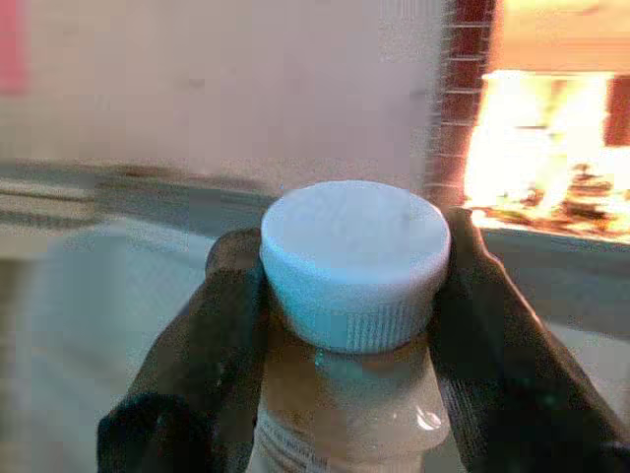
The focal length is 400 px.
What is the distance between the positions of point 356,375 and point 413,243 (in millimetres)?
27

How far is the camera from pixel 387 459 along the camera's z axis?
0.284 feet

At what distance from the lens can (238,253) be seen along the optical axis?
0.08 meters

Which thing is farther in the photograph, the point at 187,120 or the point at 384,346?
the point at 187,120

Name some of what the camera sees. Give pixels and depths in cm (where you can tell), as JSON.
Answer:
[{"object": "white cap", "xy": [353, 258], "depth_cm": 6.8}, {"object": "clear bottle", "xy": [349, 415]}]

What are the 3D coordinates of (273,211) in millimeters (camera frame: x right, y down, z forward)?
(-9, -5, 84)

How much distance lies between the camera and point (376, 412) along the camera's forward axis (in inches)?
3.19

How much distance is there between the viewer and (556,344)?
2.43 inches

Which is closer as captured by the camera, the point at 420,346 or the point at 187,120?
the point at 420,346

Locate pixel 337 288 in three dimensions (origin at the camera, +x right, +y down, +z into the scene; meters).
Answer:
(0.004, 0.009, 0.064)

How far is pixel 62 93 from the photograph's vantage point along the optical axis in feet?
2.88

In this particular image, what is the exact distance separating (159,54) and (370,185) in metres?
0.90

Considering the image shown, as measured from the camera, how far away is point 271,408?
0.271 ft

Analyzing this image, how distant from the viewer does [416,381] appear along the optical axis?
0.260 ft

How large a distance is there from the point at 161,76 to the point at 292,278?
90.8 centimetres

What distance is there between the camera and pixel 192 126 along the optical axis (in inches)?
33.78

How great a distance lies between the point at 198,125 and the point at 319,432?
85.9 cm

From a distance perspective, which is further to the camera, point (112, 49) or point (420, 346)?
point (112, 49)
